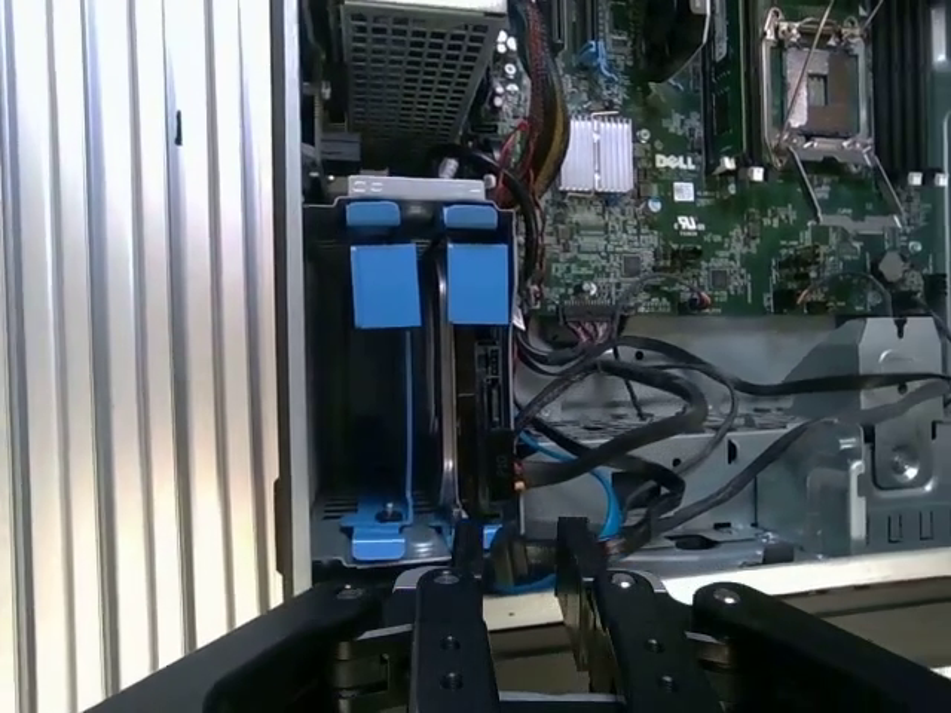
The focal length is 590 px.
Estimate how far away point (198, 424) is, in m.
0.32
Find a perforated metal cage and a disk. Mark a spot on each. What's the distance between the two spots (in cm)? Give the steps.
Perforated metal cage: pixel (409, 66), depth ≈ 21.4 cm
Disk: pixel (483, 388), depth ≈ 19.7 cm
Gap in the image plane ≈ 12.0 cm
Depth gap = 21.4 - 19.7 = 1.7 cm
Total distance = √(gap in the image plane² + depth gap²) = √(12.0² + 1.7²) = 12.1 cm
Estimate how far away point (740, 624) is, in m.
0.10
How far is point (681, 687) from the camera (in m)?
0.07
